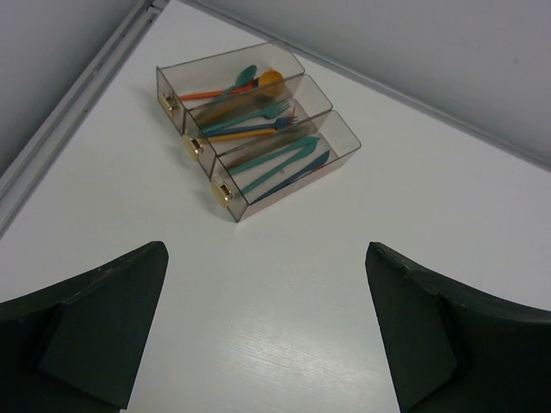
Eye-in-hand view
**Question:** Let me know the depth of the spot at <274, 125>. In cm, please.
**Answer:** approximately 55.3 cm

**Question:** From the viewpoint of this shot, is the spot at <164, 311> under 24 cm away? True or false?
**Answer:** false

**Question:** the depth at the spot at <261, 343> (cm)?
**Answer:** approximately 41.0 cm

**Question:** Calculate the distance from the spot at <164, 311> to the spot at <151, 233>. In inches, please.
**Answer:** approximately 3.9 in

